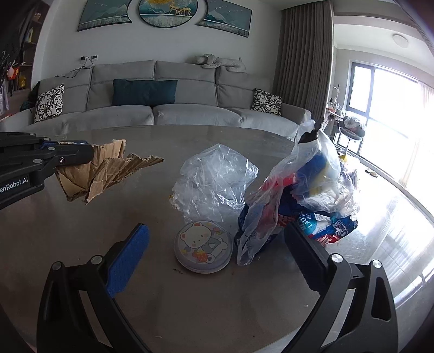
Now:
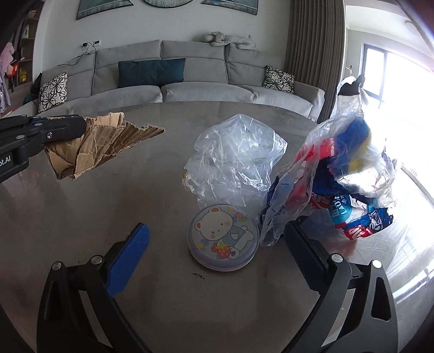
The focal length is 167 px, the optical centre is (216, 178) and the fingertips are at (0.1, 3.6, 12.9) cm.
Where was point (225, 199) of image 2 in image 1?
[206, 216]
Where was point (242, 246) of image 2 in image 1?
[217, 253]
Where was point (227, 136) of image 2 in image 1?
[208, 164]
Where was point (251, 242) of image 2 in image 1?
[225, 250]
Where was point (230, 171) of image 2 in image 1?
[210, 193]
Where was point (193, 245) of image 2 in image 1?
[178, 252]
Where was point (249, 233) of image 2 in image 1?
[224, 243]
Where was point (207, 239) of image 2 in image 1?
[189, 246]
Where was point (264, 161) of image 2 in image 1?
[238, 184]
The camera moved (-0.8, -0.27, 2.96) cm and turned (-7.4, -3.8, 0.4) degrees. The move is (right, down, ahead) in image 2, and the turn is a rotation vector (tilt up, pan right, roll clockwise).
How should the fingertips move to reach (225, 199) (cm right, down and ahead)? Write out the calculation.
Same point in image 1: (206, 216)
Lens distortion: small
Without the rotation = (206, 216) rotated by (7.4, 3.8, -0.4) degrees = (217, 194)
Shift in x = 217 − 225 = -8 px, too small to triangulate
Estimated depth ≈ 15.0 cm
Right of the camera = (x − centre x) × depth ÷ focal length = (225 − 216) × 15.0 ÷ 167 = 0.8 cm
Down from the camera = (y − centre y) × depth ÷ focal length = (199 − 178) × 15.0 ÷ 167 = 1.9 cm
Offset = (right, down, depth) − fingertips = (0.8, 1.9, 15.0) − (0.1, 3.6, 12.9) = (0.7, -1.7, 2.1) cm
Is that point where the fingertips would close? no
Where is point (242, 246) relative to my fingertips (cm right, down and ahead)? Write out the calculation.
Same point in image 1: (217, 253)
Lens distortion: small
Without the rotation = (217, 253) rotated by (7.4, 3.8, -0.4) degrees = (228, 228)
Shift in y = 228 − 246 = -18 px
Pixels from centre = 228 − 178 = 50 px
Depth = (focal length × move down − pixels from centre × move ahead) ÷ shift = (167 × (-0.27) − 50 × 2.96) ÷ (-18) = (-45.09 − 148) ÷ (-18) = -193.09 ÷ (-18) = 10.7 cm
Right of the camera ≈ 1.7 cm
Down from the camera ≈ 4.6 cm
Offset = (right, down, depth) − fingertips = (1.7, 4.6, 10.7) − (0.1, 3.6, 12.9) = (1.6, 1.0, -2.2) cm
Is that point where the fingertips would close? yes
